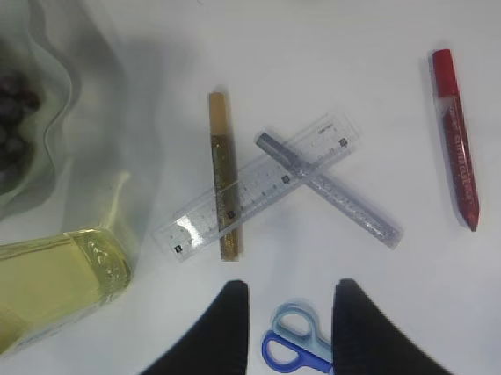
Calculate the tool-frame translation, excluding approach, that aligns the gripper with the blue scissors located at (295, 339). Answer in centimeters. right: 0.7 cm, down: 15.0 cm
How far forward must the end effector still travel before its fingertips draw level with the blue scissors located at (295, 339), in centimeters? 17.1 cm
